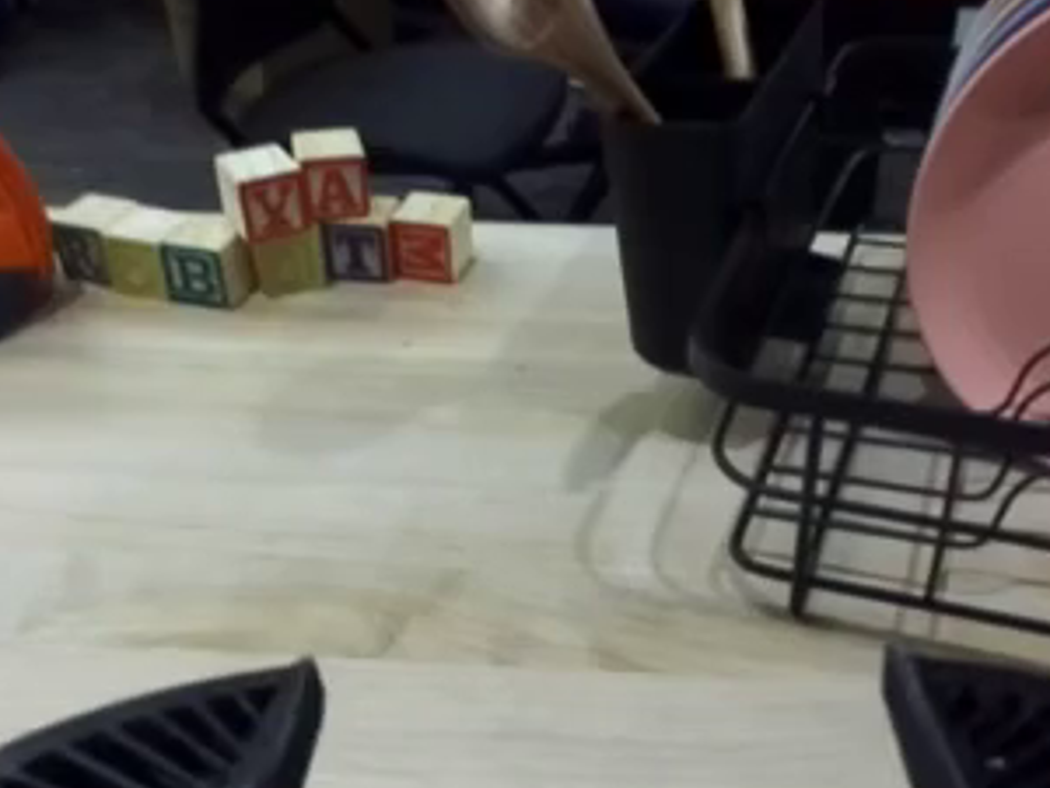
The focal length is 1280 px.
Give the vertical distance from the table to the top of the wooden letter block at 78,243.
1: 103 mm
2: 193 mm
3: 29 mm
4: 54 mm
3
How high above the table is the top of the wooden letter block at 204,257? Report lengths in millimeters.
31 mm
